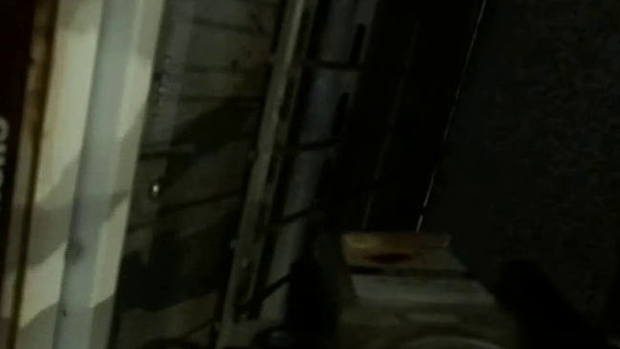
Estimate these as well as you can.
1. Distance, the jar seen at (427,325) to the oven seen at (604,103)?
Around 236 mm
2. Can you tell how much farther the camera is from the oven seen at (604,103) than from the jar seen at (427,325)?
Around 197 mm
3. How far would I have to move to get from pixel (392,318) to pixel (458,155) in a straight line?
Around 237 mm
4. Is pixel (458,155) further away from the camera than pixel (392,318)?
Yep
